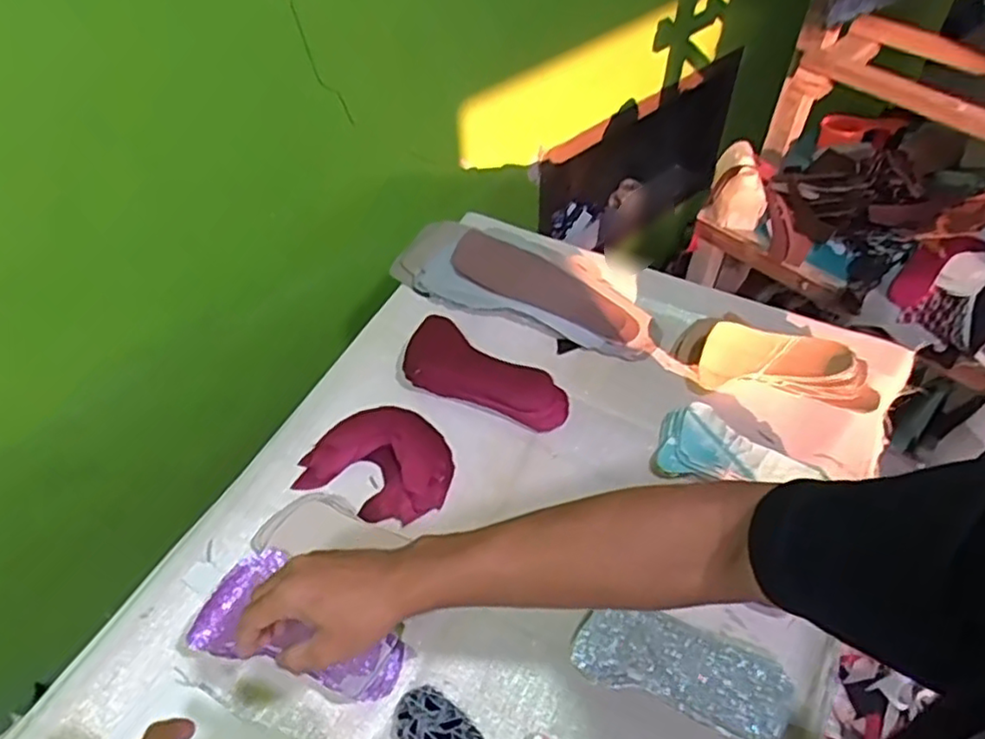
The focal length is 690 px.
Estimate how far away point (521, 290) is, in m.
0.87
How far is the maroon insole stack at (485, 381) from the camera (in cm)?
80.3
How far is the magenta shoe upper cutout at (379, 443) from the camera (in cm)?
74.5
